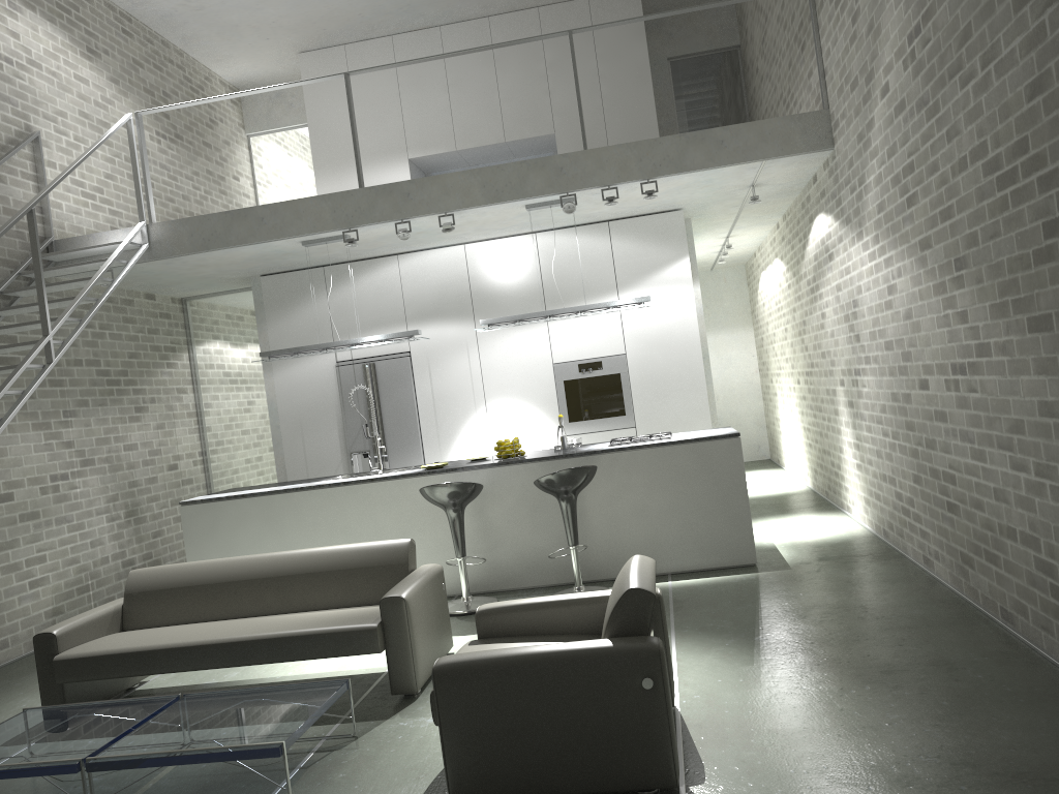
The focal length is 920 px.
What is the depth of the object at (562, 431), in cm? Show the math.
Edge pixels: (561, 414), (561, 449)
Actual size ≈ 29.0 cm
Size in pixels = 449 − 414 = 35 px
Depth = focal length × actual size ÷ size in pixels = 920 × 29.0 ÷ 35 = 762.3 cm
